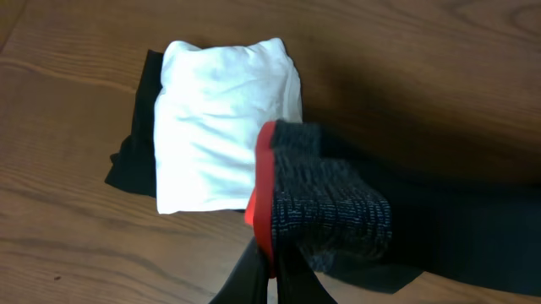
[request] Can you tell how far the surface at 380,98 is from the camera?
[reply] 41.1 centimetres.
[request] Which is nearest the camera out of the surface at 499,30 and the surface at 220,285?
[reply] The surface at 220,285.
[request] How far would I have to move to get from the surface at 220,285 to the surface at 35,208 in a straight line?
[reply] 29.4 centimetres.
[request] How much distance separates the camera from the surface at 3,84?
[reply] 44.7 centimetres.
[request] Checking: how far is the surface at 144,230 from my camera right now?
[reply] 38.2 centimetres.
[request] At what distance from the camera does the surface at 120,62 appear?
[reply] 44.7 centimetres.
[request] What distance separates the surface at 35,208 from the camera?
[reply] 39.6 centimetres.
